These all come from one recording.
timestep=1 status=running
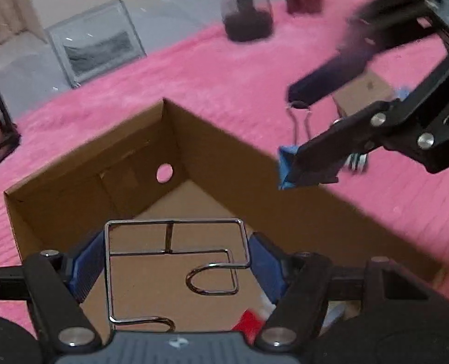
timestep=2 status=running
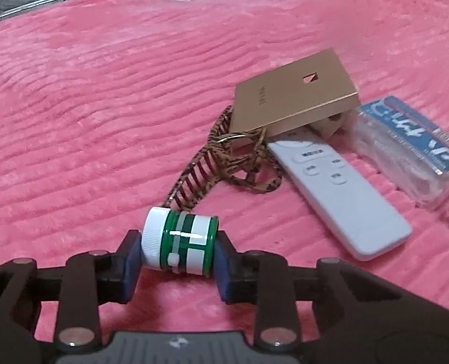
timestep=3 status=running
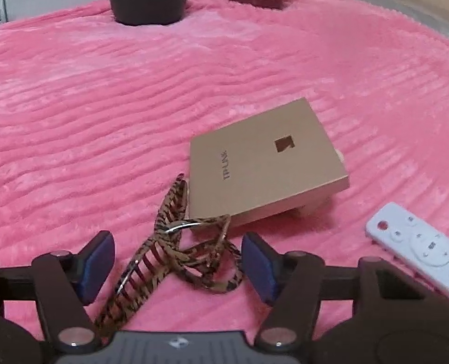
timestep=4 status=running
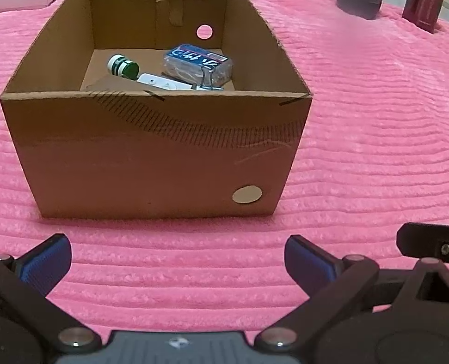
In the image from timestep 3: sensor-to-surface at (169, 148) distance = 9.5 inches.
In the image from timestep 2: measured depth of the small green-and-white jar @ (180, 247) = 5.6 inches.
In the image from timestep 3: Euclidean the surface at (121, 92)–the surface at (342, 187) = 8.4 inches.
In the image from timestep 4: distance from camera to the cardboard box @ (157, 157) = 9.4 inches.
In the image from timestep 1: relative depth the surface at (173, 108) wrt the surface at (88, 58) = -15.7 inches.
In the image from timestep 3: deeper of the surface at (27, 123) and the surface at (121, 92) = The surface at (121, 92).
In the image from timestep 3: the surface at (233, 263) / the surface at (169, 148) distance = 4.1 inches.
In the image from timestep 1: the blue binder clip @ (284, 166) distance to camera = 7.5 inches.
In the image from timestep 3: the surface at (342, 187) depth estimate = 6.9 inches.
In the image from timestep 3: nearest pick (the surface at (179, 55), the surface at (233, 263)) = The surface at (233, 263).
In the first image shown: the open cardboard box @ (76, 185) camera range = 14.0 inches.
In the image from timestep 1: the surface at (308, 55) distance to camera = 26.7 inches.
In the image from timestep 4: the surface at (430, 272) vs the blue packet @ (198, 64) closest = The surface at (430, 272).
